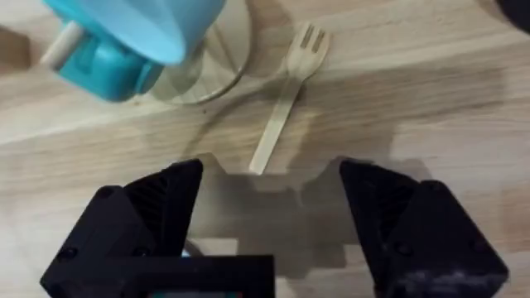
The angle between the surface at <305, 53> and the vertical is 89°.
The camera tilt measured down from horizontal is 83°.
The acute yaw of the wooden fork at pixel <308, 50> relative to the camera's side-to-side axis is 63°.
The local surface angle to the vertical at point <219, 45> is 86°.
